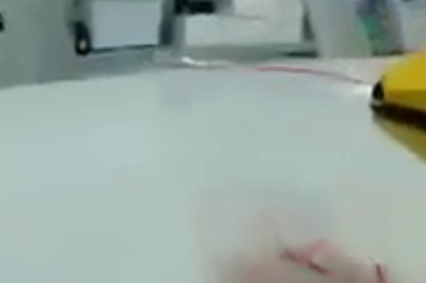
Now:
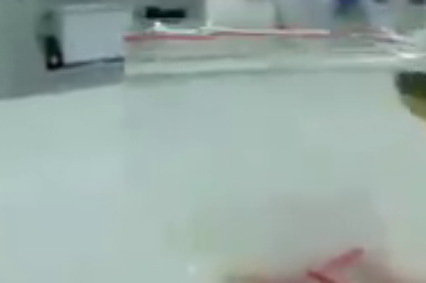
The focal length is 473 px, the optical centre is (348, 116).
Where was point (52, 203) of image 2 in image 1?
[86, 182]
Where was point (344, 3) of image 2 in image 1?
[372, 0]
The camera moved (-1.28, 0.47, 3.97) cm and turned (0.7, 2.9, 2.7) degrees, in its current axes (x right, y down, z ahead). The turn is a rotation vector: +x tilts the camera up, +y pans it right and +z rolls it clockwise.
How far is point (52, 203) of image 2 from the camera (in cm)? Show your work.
Same point in image 1: (86, 182)
Lens distortion: too large to triangulate
Depth ≈ 30.5 cm
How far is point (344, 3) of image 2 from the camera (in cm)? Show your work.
Same point in image 1: (372, 0)
Lens distortion: small
With the camera's turn undone = (372, 0) rotated by (-0.7, -2.9, -2.7) degrees = (343, 6)
Disparity in y = 6 − 3 = 3 px, too small to triangulate
Depth ≈ 320.7 cm
